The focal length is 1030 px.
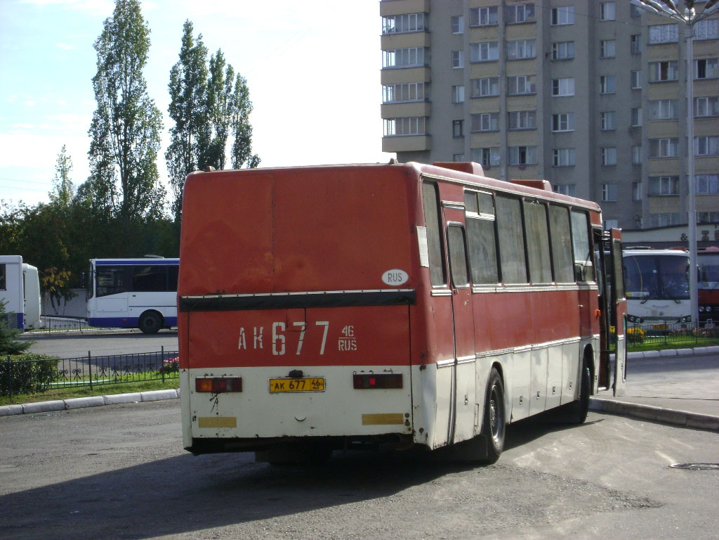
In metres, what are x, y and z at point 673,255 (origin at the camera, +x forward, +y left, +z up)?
(41.59, -12.73, 0.58)

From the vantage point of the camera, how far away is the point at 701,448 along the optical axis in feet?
38.7

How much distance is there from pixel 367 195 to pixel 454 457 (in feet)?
10.1

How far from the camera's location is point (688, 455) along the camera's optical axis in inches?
442

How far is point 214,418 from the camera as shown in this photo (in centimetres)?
941

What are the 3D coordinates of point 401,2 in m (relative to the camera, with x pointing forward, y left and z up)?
(77.19, -3.14, 20.09)

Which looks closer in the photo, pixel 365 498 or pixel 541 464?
pixel 365 498

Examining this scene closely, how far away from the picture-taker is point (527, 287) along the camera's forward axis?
40.9ft

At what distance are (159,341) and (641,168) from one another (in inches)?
1787

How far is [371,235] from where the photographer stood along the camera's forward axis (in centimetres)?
935

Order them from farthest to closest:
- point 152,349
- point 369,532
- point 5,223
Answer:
point 5,223 > point 152,349 > point 369,532

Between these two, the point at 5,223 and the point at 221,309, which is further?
the point at 5,223

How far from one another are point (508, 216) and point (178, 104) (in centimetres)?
5482

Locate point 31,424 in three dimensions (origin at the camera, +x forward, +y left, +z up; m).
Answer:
(15.94, 5.10, -2.39)

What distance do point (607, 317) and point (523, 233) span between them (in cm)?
399

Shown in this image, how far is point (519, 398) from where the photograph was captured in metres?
12.0

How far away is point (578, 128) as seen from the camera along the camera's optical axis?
2884 inches

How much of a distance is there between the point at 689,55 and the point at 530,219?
27724 mm

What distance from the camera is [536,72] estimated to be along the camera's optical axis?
73438mm

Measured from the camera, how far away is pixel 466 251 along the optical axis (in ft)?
34.6

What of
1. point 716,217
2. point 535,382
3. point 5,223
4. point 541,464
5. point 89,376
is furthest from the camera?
point 716,217

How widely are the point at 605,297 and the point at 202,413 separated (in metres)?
8.27

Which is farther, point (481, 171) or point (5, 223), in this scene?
point (5, 223)
